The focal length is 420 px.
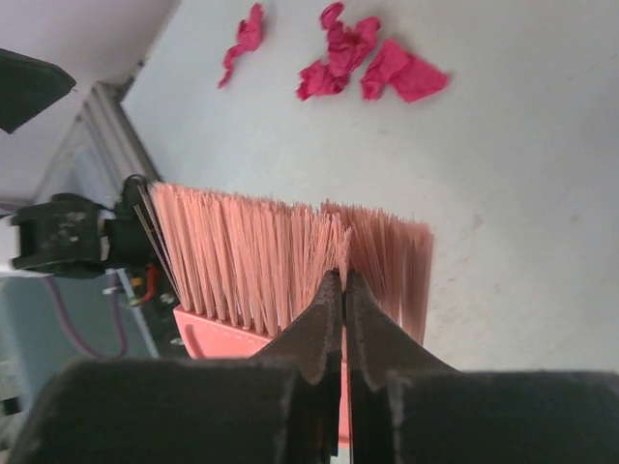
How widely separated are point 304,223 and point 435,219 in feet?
0.745

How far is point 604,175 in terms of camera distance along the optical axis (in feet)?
0.897

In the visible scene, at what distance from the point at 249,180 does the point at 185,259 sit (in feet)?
1.003

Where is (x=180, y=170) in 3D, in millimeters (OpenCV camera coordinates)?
(-167, -80, 562)

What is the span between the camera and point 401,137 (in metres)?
0.372

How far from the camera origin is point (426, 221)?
0.353m

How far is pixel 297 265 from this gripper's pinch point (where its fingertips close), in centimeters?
1.9

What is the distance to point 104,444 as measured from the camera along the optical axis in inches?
1.28

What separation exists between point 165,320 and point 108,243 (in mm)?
118

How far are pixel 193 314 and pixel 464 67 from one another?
292 mm

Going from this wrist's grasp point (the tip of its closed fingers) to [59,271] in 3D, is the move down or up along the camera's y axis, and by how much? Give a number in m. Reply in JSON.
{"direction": "down", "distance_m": 0.025}

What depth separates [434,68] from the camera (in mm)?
353

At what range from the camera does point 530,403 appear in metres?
0.032

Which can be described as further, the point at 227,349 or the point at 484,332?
the point at 484,332

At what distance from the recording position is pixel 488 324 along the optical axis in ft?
1.036

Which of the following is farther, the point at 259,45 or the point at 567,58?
the point at 259,45

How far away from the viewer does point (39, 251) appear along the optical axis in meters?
0.461

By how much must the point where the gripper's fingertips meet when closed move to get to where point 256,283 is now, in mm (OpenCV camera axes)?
(-34, 4, 20)

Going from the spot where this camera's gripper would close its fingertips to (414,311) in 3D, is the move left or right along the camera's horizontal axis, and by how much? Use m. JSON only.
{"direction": "right", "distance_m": 0.026}

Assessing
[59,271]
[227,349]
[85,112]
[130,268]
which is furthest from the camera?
[85,112]

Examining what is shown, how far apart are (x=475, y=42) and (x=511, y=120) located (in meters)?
0.077

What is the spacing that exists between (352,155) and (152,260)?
1.004 feet

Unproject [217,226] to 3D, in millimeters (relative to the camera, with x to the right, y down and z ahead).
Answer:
(-37, -2, 173)

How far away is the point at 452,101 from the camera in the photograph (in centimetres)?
34.5

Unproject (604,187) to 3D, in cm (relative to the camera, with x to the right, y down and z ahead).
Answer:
(20.8, -3.2, 27.3)

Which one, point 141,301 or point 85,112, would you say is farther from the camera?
point 85,112

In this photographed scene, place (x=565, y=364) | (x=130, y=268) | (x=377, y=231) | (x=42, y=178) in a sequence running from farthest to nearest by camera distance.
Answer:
1. (x=42, y=178)
2. (x=130, y=268)
3. (x=565, y=364)
4. (x=377, y=231)
